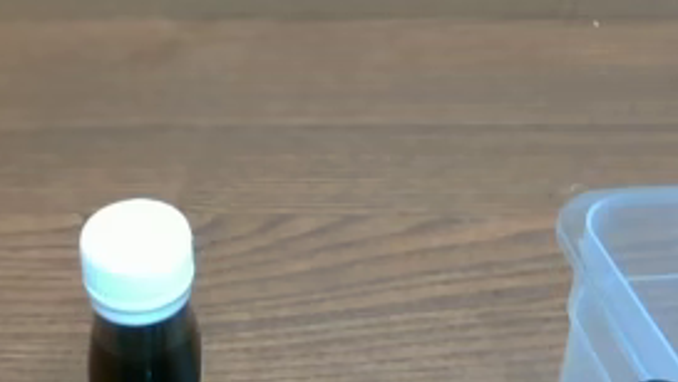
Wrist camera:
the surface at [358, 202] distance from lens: 42 cm
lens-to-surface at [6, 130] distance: 45 cm
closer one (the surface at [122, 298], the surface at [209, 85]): the surface at [122, 298]
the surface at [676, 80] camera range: 55 cm
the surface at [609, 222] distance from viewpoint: 26 cm
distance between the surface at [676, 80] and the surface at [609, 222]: 33 cm
